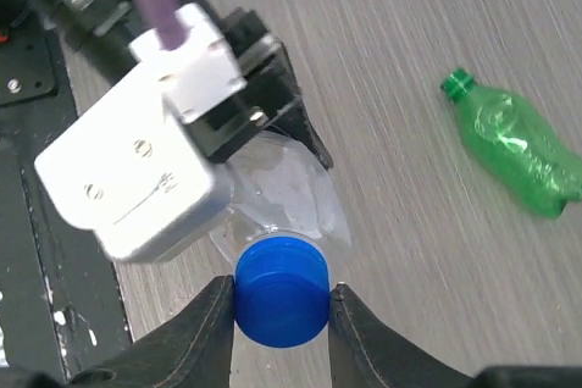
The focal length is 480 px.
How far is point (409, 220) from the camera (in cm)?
44.4
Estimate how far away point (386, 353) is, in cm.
8.7
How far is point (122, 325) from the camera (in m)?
0.417
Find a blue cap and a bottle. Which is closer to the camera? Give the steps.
Blue cap: at (281, 276), depth ≈ 13.9 cm
Bottle: at (505, 134), depth ≈ 41.0 cm
Comparison: 13.9 < 41.0
Closer: blue cap
